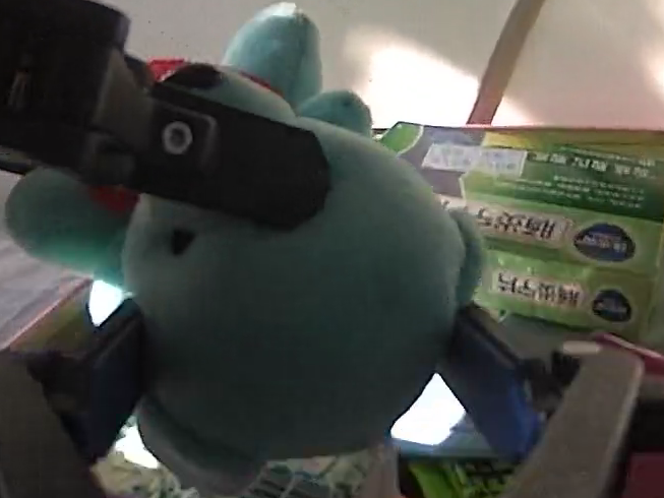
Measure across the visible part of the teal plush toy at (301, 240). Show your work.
Real size: about 5.4 cm
Edges: (148, 347), (410, 166)
Size in the image = sqrt((410 - 148)^2 + (347 - 166)^2) = 318 px
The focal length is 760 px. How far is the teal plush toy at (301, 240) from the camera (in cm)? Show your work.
Depth = focal length * real size / size in the image = 760 * 5.4 / 318 = 12.9 cm
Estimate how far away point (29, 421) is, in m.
0.076
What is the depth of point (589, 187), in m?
0.272
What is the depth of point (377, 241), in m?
0.120
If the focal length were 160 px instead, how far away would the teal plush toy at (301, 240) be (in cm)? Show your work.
Depth = focal length * real size / size in the image = 160 * 5.4 / 318 = 2.7 cm
